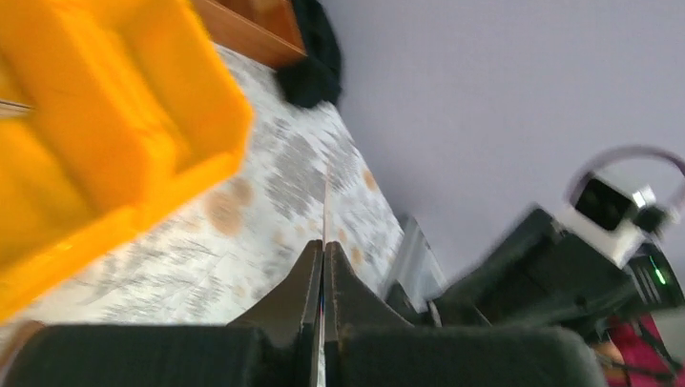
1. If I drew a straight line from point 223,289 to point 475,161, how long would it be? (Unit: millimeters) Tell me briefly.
Just about 544 mm.
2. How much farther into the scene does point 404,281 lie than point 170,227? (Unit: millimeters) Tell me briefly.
Depth difference is 344 mm.
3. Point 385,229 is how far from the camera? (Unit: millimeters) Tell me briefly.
Close to 715 mm.
